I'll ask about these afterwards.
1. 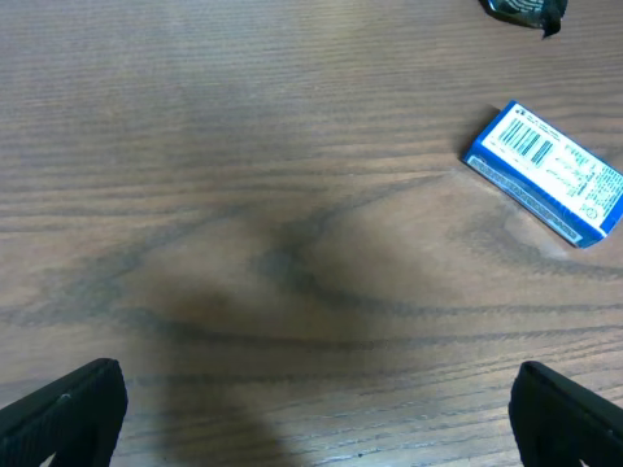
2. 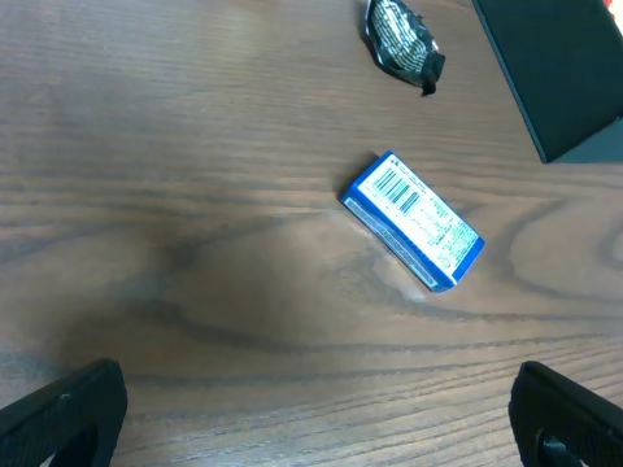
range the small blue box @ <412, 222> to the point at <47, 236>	0.17 metres.
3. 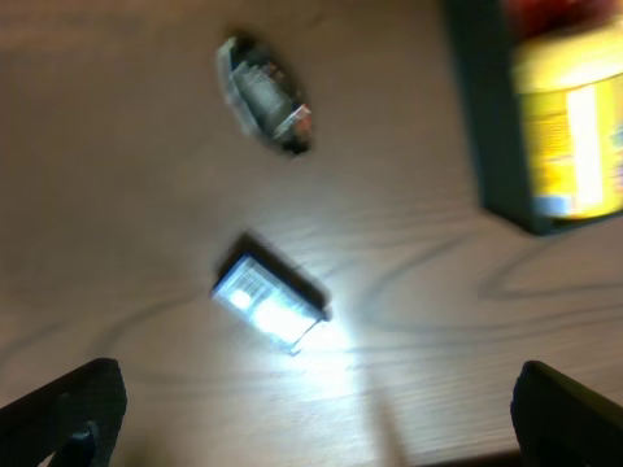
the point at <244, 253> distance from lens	0.30 metres.
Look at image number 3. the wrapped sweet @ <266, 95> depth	0.25 metres.
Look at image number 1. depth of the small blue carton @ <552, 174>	0.20 metres.
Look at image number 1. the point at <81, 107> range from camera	0.23 metres.
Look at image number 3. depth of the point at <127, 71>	0.27 metres.
